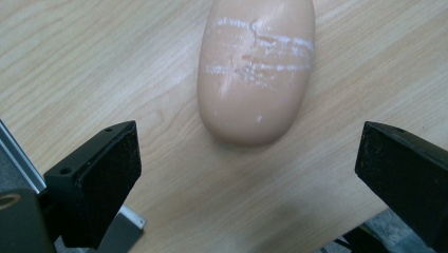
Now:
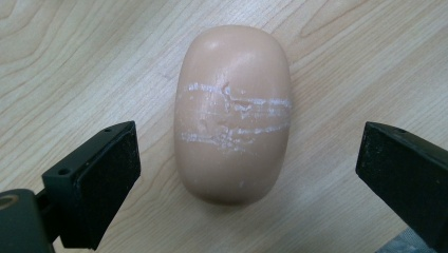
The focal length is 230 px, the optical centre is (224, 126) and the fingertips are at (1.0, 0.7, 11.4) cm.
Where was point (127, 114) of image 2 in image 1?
[153, 55]
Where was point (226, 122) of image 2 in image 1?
[250, 56]
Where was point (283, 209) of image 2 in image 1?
[295, 160]
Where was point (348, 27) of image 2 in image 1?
out of view
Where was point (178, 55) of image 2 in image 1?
[207, 1]
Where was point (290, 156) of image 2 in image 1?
[306, 108]
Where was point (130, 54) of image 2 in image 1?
out of view
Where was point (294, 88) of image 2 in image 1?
[317, 40]
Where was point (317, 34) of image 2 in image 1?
out of view
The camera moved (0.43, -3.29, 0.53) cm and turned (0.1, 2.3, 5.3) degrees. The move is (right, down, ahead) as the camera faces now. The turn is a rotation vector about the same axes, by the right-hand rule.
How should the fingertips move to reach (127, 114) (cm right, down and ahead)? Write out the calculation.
In image 1: (153, 55)
Lens distortion: small
With the camera's turn undone = (153, 55) rotated by (-0.1, -2.3, -5.3) degrees = (136, 62)
Shift in y = 62 - 114 = -52 px
Pixels from centre = 62 - 126 = -64 px
Depth = (focal length * move down - pixels from centre * move ahead) / shift = (230 * (-3.29) - (-64) * 0.53) / (-52) = (-756.7 - (-33.92)) / (-52) = -722.78 / (-52) = 13.9 cm
Right of the camera = (x - centre x) * depth / focal length = (127 - 224) * 13.9 / 230 = -5.9 cm
Down from the camera = (y - centre y) * depth / focal length = (114 - 126) * 13.9 / 230 = -0.7 cm
From the fingertips = (right, down, depth) - fingertips = (-5.9, -0.7, 13.9) - (1.0, 0.7, 11.4) = (-6.9, -1.4, 2.5) cm
Would closing now pinch that exact spot? no
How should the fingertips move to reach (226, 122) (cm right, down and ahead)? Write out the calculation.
In image 1: (250, 56)
Lens distortion: small
With the camera's turn undone = (250, 56) rotated by (-0.1, -2.3, -5.3) degrees = (234, 55)
Shift in y = 55 - 122 = -67 px
Pixels from centre = 55 - 126 = -71 px
Depth = (focal length * move down - pixels from centre * move ahead) / shift = (230 * (-3.29) - (-71) * 0.53) / (-67) = (-756.7 - (-37.63)) / (-67) = -719.07 / (-67) = 10.7 cm
Right of the camera = (x - centre x) * depth / focal length = (226 - 224) * 10.7 / 230 = 0.1 cm
Down from the camera = (y - centre y) * depth / focal length = (122 - 126) * 10.7 / 230 = -0.2 cm
From the fingertips = (right, down, depth) - fingertips = (0.1, -0.2, 10.7) - (1.0, 0.7, 11.4) = (-0.9, -0.9, -0.7) cm
Would closing now pinch that exact spot? maybe
